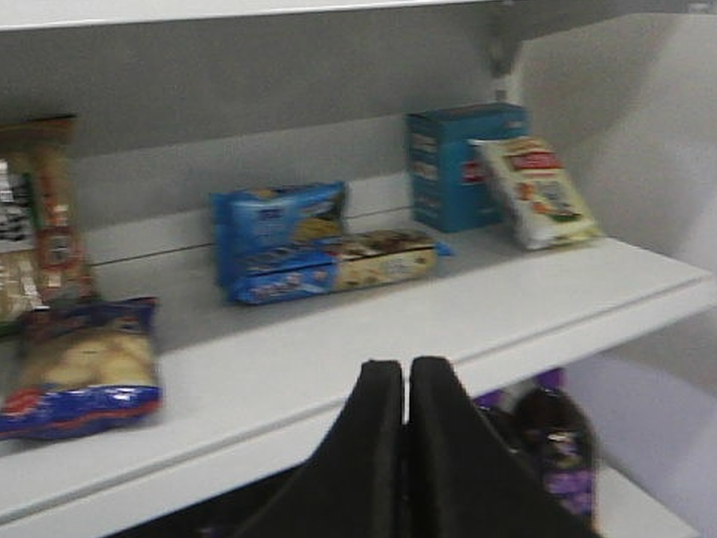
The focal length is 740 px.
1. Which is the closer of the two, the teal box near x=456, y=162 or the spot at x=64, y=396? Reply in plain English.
Closer: the spot at x=64, y=396
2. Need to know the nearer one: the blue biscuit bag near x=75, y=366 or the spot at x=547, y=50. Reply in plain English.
The blue biscuit bag near x=75, y=366, I think.
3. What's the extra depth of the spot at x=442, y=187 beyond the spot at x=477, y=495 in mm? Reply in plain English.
Something like 839 mm.
